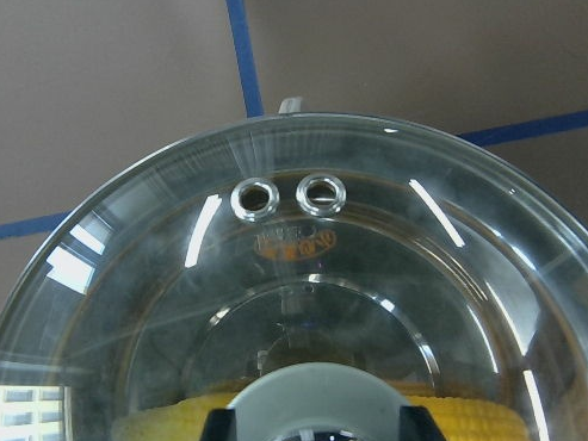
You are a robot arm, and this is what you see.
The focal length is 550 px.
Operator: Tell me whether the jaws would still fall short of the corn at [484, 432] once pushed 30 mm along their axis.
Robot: Yes.
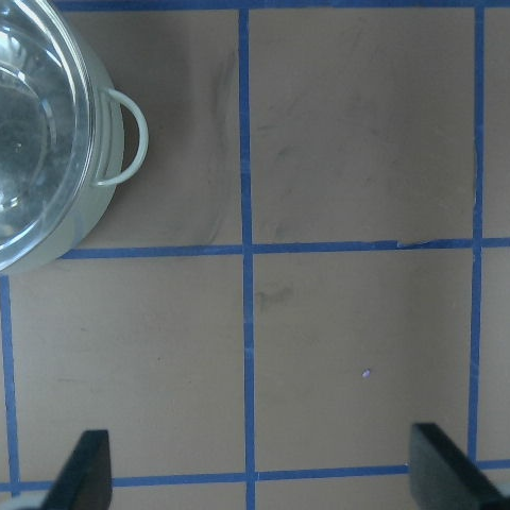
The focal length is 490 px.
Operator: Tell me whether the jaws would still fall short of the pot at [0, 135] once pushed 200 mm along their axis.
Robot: Yes.
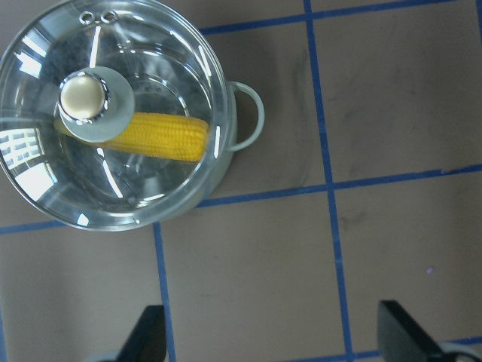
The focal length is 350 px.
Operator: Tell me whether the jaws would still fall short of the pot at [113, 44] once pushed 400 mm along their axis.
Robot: No.
